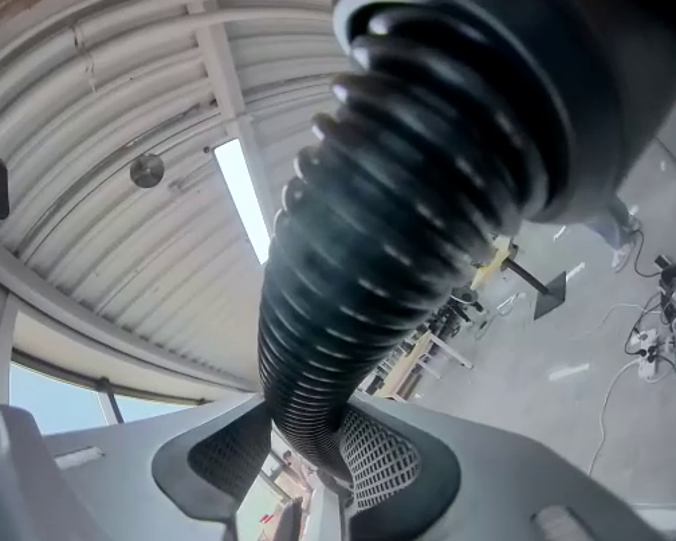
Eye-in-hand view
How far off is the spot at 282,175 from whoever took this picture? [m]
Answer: approx. 2.03 m
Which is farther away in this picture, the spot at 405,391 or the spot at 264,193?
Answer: the spot at 405,391
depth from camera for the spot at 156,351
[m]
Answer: approx. 1.46 m
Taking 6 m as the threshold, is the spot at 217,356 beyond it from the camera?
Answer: no
